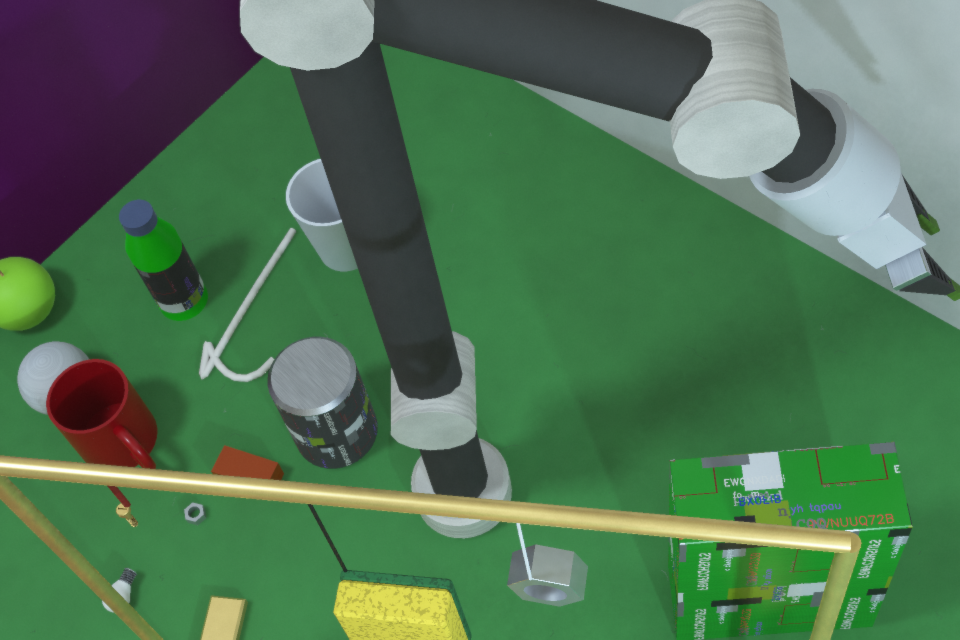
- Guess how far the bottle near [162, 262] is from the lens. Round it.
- 124 cm
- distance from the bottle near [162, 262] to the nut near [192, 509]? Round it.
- 22 cm
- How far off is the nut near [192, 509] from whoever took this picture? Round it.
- 121 cm
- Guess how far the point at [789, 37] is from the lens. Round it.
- 109 cm
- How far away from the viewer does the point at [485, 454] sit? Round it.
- 117 cm
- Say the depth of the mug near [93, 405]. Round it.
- 126 cm
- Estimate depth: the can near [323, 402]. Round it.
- 113 cm
